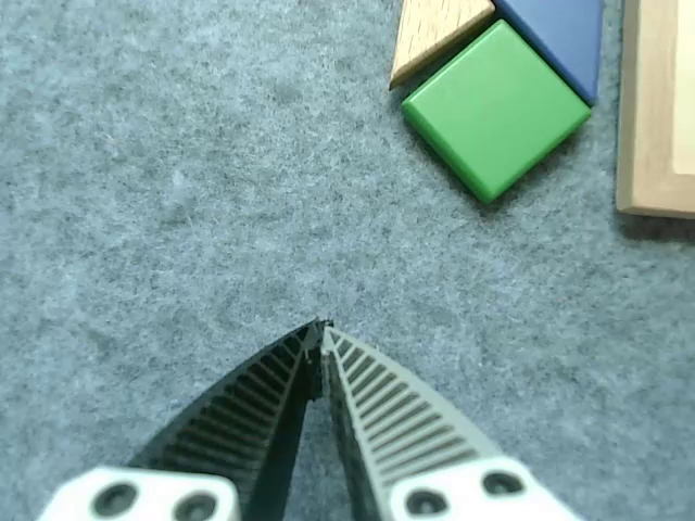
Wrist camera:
How far away from the viewer does point (429, 241) sit? Use millimeters. Return JSON.
Answer: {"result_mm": 134}
camera to point (185, 258) distance pls
Use millimeters. Return JSON.
Answer: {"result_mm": 137}
Compute the depth of the green square located at (497, 107) in camera coordinates. Use millimeters. Return JSON.
Answer: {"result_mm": 127}
Measure the straight-line distance from the tan triangle located at (440, 32) to the green square located at (497, 107). Use millimeters. Return JSON.
Answer: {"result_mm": 25}
What depth does the camera see the tan triangle located at (440, 32) at? Use millimeters. Return JSON.
Answer: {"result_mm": 129}
I'm wondering how far point (679, 337) is from point (85, 18). Use millimeters. Return JSON.
Answer: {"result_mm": 188}
